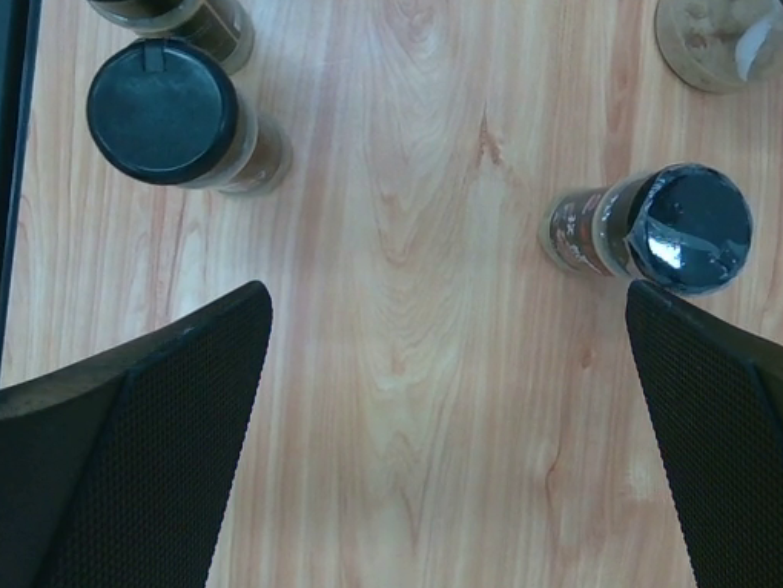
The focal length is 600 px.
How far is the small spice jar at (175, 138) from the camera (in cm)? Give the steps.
Actual size ~ 3.7 cm
Edges: (135, 179), (231, 83)
Apparent size = sqrt((231 - 135)**2 + (179 - 83)**2) = 136 px
Distance = focal length * actual size / apparent size = 600 * 3.7 / 136 = 16.3 cm
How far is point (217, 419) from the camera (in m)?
0.12
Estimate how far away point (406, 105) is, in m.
0.28
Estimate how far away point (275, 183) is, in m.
0.26
